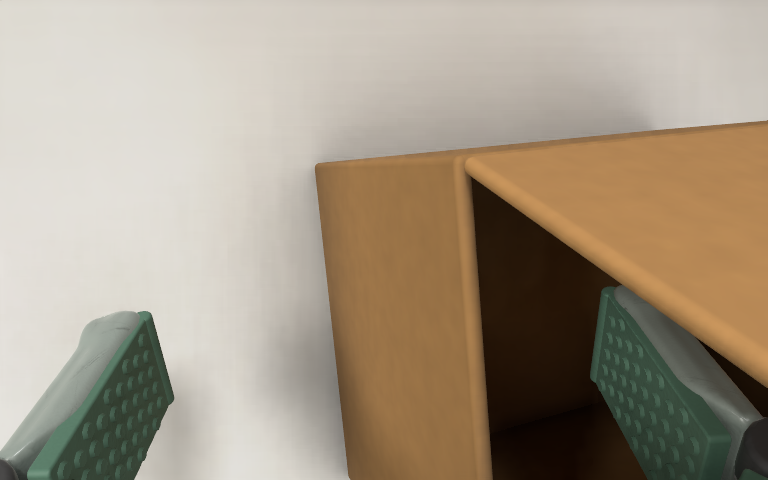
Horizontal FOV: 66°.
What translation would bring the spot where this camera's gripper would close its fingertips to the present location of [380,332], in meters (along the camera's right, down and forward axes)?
(0.000, -0.001, 0.004)

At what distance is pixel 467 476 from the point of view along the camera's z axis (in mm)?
105

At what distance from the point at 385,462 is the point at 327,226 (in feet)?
0.214

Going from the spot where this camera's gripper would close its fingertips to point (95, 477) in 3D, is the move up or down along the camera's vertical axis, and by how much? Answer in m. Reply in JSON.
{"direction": "down", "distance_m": 0.018}

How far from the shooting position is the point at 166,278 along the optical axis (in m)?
0.165

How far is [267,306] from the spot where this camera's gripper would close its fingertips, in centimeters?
5.3

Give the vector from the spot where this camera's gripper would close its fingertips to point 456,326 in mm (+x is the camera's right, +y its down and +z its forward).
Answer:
(13, -8, -34)

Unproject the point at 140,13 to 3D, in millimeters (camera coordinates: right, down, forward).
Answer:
(-63, -59, 155)

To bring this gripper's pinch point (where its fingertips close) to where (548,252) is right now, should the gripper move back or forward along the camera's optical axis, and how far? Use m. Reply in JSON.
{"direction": "forward", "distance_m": 0.071}

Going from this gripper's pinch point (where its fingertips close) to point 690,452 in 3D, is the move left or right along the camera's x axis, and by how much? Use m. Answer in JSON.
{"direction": "right", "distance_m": 0.049}

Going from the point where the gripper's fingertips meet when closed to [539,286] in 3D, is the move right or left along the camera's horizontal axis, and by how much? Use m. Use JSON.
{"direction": "right", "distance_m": 0.055}

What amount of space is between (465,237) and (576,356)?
139 mm

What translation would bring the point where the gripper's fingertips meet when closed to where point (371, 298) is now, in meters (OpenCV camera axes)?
(-0.002, -0.009, 0.007)

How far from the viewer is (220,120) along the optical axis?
0.165 meters

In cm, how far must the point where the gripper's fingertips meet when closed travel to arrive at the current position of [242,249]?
5.8

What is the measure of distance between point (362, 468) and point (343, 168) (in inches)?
3.41

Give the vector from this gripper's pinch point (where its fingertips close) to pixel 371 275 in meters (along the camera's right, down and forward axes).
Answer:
(-0.002, -0.015, 0.005)

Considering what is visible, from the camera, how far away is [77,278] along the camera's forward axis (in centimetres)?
15.7

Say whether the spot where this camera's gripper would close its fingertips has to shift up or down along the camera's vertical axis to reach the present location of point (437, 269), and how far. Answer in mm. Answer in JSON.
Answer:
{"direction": "up", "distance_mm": 18}

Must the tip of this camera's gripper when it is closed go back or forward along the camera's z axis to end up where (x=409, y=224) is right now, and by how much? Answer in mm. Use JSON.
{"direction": "back", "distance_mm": 21}
